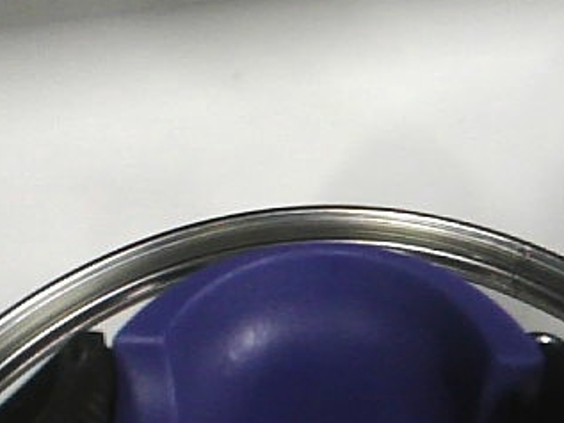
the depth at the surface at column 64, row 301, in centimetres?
17.6

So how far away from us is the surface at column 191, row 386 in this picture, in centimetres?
10.8

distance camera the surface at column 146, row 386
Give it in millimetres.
105

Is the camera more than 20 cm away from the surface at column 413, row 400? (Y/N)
N.

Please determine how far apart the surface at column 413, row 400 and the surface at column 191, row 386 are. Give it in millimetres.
28

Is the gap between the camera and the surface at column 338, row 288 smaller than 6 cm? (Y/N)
N.

